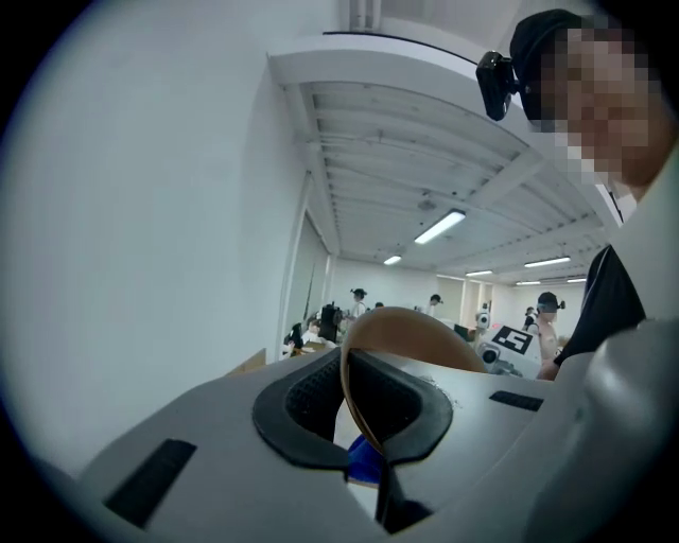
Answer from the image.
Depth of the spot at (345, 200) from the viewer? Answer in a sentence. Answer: It's 235.2 centimeters away.
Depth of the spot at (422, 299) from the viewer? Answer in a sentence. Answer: It's 477.2 centimeters away.
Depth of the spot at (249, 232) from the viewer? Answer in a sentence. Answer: It's 80.1 centimeters away.
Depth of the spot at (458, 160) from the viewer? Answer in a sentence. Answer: It's 110.7 centimeters away.
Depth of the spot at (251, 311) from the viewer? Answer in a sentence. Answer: It's 92.7 centimeters away.
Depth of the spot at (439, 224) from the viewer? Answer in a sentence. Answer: It's 185.5 centimeters away.
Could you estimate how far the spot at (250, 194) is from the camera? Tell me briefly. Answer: Approximately 73.4 centimeters.
